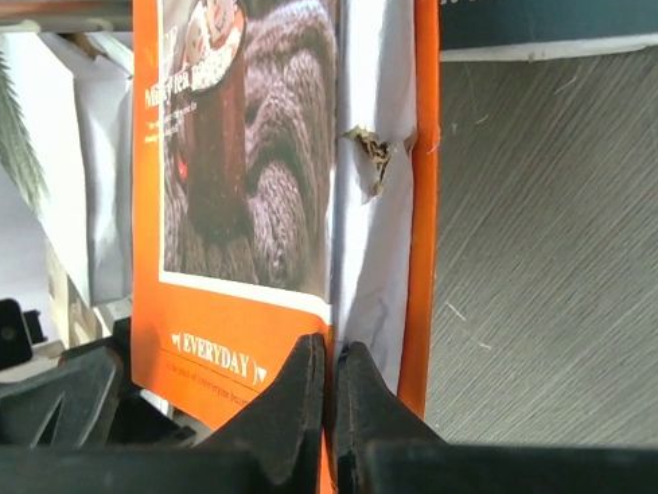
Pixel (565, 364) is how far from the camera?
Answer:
29 cm
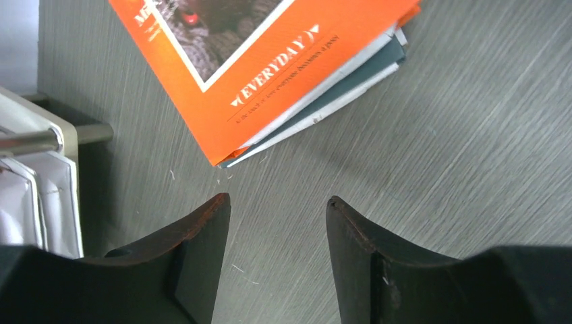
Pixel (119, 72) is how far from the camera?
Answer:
36 cm
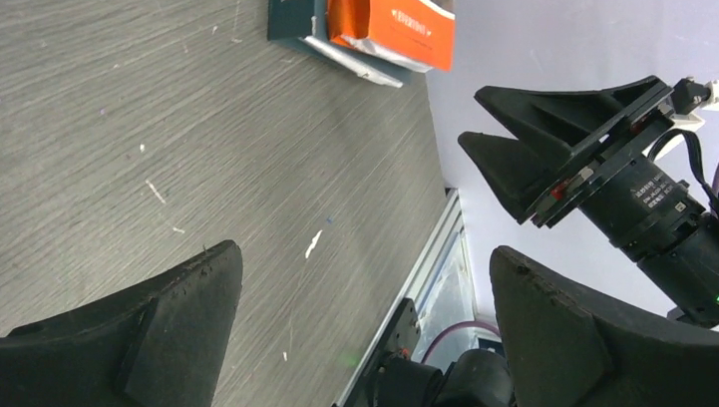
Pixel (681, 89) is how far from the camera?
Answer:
31 cm
